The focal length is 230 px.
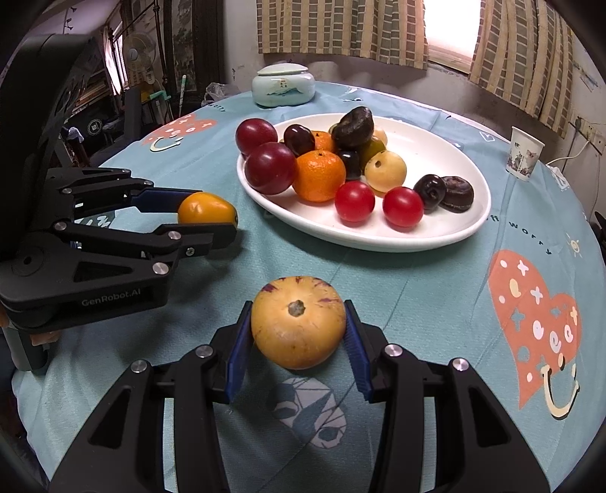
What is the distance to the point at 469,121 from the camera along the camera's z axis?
39.7 cm

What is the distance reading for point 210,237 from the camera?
12.8 cm

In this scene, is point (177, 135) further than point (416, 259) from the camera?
Yes

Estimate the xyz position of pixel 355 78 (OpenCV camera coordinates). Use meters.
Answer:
(0.265, -0.819, 0.888)

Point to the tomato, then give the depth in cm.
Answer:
[206,209], 14.0 cm

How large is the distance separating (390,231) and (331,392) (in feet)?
0.399

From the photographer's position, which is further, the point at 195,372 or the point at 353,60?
the point at 353,60

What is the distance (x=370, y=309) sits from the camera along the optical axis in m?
0.136

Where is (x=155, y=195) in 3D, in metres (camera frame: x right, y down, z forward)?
(-0.099, -0.036, 0.134)

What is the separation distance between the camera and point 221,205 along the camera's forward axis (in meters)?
0.145

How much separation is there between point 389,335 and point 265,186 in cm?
12.8

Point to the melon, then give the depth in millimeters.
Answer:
(298, 321), 95 millimeters

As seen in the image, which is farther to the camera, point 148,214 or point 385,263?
point 148,214

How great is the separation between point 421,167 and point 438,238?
0.527 ft

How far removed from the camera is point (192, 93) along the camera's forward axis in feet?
4.006

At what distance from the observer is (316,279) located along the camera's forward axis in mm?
111

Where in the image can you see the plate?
(447, 231)

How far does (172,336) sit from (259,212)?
4.70 inches

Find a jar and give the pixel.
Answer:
[283,83]

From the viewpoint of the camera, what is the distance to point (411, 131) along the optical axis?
26.1 centimetres

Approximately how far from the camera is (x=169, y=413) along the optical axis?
0.302 ft

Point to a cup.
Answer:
(525,154)
